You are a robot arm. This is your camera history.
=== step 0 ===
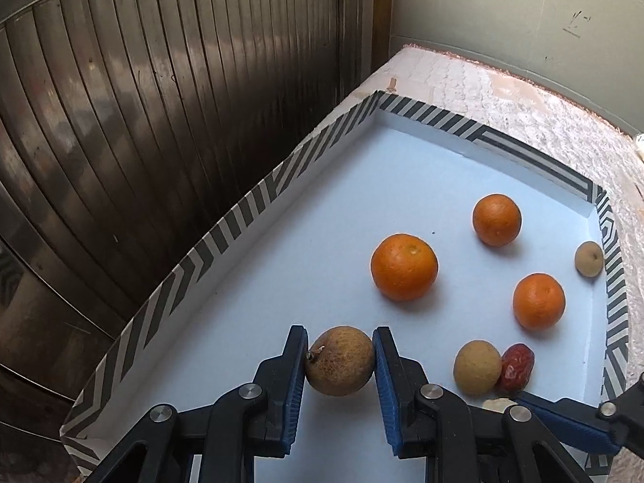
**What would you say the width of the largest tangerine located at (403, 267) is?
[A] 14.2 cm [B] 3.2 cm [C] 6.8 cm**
B

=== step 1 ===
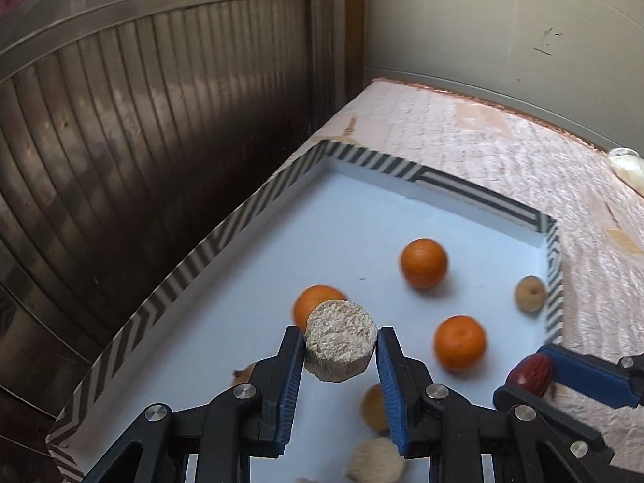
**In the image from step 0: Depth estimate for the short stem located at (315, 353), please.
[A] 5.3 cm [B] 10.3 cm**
B

